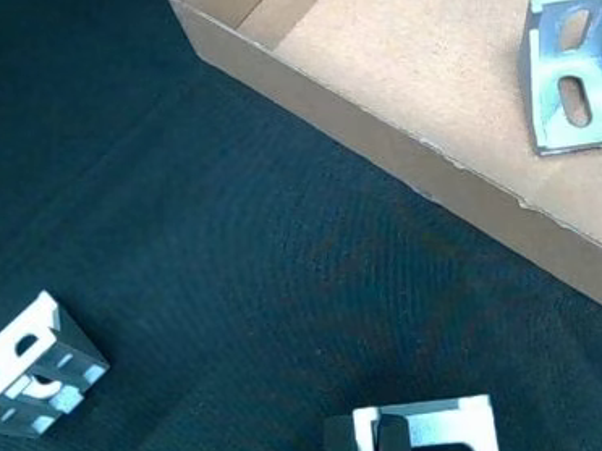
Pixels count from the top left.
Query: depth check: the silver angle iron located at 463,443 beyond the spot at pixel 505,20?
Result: No
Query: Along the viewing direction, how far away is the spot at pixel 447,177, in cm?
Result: 20.5 cm
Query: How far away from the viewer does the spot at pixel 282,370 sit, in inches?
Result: 8.5 in
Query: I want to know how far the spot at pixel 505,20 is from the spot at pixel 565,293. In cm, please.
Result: 11.7 cm
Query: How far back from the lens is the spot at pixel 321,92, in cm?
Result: 21.9 cm
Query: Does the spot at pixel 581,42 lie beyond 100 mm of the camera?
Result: Yes
